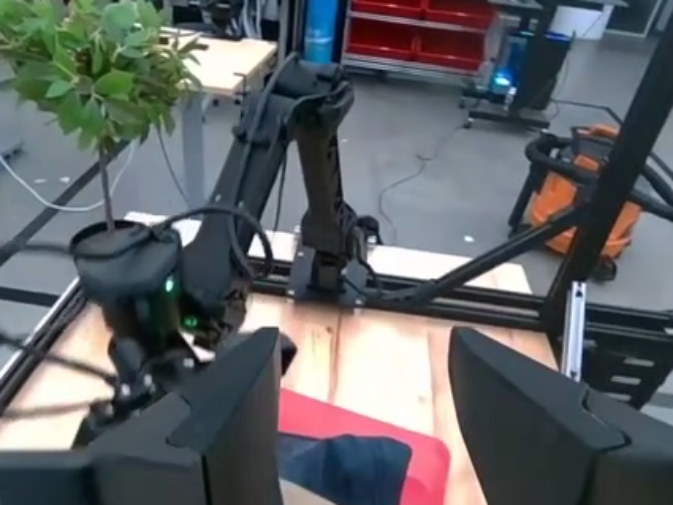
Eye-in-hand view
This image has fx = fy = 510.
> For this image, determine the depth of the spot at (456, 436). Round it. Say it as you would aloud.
sixty-five centimetres
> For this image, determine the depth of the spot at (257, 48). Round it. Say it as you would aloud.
two hundred forty-two centimetres
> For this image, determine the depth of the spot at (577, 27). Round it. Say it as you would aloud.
three hundred ninety centimetres
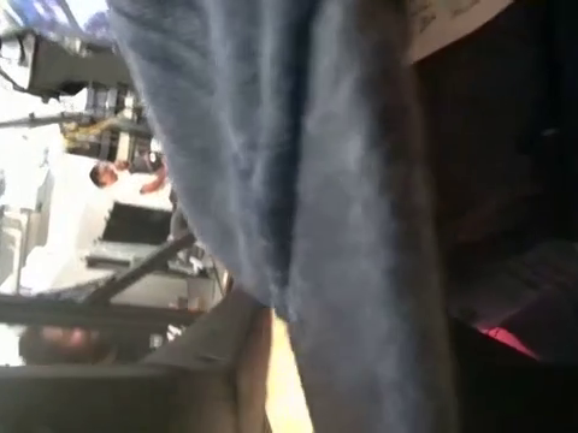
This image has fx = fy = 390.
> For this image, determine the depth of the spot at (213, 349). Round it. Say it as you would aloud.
six centimetres
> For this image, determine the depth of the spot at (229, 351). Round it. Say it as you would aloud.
six centimetres
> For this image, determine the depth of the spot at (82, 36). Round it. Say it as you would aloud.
one hundred fifteen centimetres
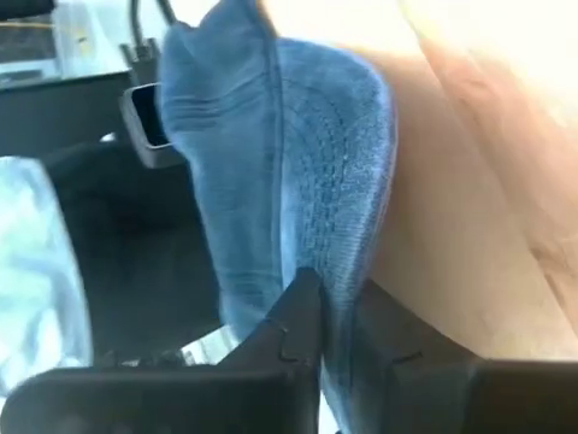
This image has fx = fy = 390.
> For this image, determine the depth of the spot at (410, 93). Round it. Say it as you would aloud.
twelve centimetres
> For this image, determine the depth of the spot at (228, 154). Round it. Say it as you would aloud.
fifteen centimetres
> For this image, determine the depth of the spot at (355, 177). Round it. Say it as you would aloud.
ten centimetres
